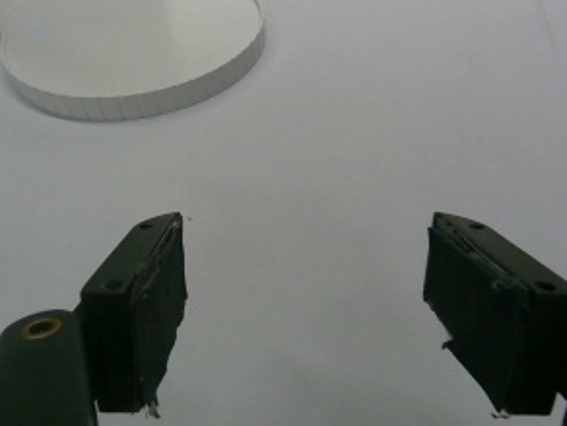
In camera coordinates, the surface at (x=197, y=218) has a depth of 188 mm.
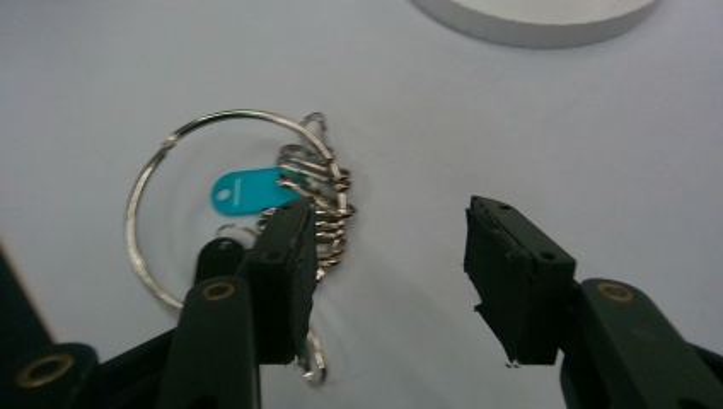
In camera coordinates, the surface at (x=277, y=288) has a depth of 71 mm.
